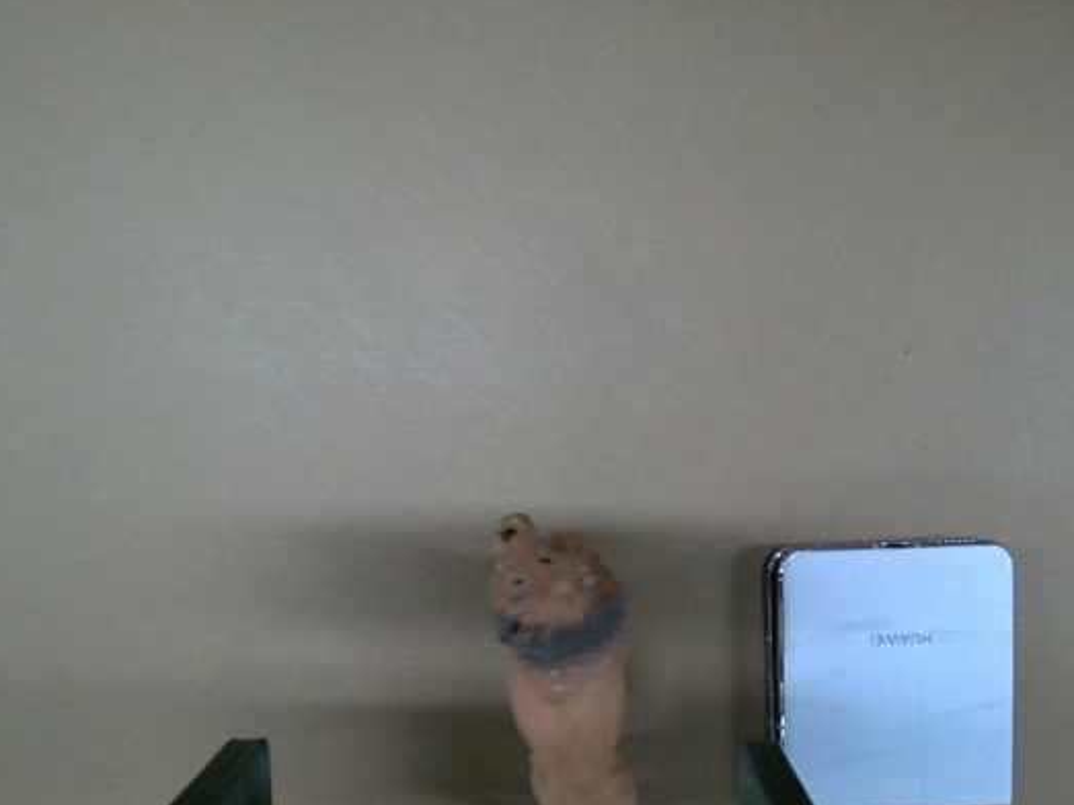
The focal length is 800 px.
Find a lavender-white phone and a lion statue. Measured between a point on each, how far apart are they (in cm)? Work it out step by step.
Lavender-white phone: pixel (898, 676), depth ≈ 25.3 cm
Lion statue: pixel (561, 684), depth ≈ 19.7 cm
Difference in the image plane ≈ 10.9 cm
Depth difference = 25.3 − 19.7 = 5.6 cm
Straight-line distance = √(difference in the image plane² + depth difference²) = √(10.9² + 5.6²) = 12.3 cm
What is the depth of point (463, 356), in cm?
25.0
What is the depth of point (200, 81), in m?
0.241
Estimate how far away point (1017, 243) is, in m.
0.261
